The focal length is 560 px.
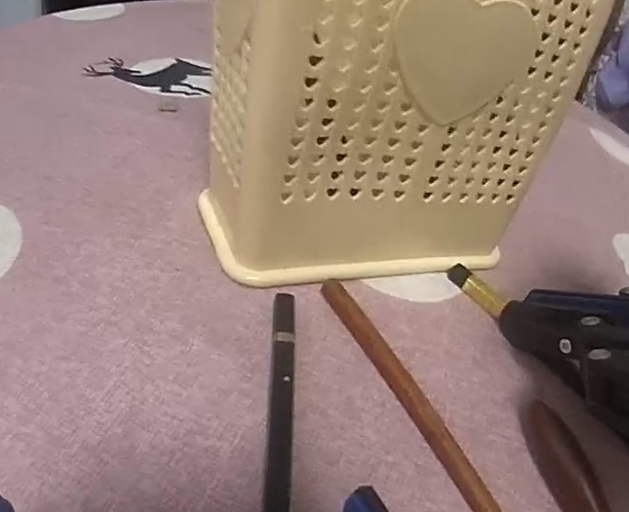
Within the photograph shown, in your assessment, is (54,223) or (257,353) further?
(54,223)

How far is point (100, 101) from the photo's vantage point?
0.30m

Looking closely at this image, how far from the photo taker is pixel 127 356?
166mm

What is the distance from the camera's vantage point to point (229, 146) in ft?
0.63

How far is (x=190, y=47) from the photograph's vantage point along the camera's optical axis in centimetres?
39.5

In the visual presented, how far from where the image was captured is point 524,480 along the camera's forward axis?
0.538 feet

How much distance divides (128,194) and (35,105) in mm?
116

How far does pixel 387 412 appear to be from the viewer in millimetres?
173

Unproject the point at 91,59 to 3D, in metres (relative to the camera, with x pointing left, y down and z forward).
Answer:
(0.147, -0.144, 0.353)

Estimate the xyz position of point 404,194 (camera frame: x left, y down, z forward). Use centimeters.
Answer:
(-3.3, -2.3, 20.3)

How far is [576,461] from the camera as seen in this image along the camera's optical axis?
16.0 centimetres

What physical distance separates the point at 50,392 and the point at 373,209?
128mm

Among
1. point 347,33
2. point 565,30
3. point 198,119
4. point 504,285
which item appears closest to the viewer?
point 347,33

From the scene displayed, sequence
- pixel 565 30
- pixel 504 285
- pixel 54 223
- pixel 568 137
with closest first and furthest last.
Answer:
pixel 565 30 → pixel 54 223 → pixel 504 285 → pixel 568 137

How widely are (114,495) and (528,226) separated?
24.6 cm

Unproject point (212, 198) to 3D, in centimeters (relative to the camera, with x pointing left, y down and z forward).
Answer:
(4.1, -2.4, 22.6)

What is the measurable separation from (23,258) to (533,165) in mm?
207

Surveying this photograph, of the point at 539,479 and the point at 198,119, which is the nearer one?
the point at 539,479

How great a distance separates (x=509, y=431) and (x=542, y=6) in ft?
0.47

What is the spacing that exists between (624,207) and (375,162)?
258 mm

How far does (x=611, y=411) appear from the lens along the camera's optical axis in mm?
134

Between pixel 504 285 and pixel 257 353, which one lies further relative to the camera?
pixel 504 285

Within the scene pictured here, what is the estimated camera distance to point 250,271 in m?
0.20
